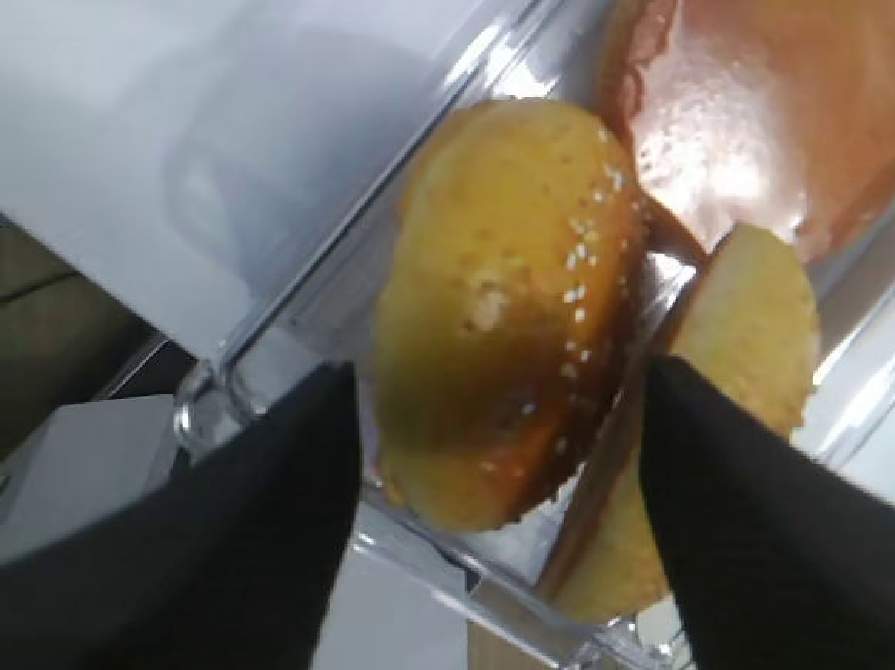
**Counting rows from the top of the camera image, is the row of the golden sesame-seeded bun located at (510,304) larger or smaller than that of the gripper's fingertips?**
smaller

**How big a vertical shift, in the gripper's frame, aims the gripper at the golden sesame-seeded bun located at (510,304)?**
up by 2.2 centimeters

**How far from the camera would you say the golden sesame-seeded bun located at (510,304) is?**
11.8 centimeters

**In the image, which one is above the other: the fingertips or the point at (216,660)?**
the fingertips

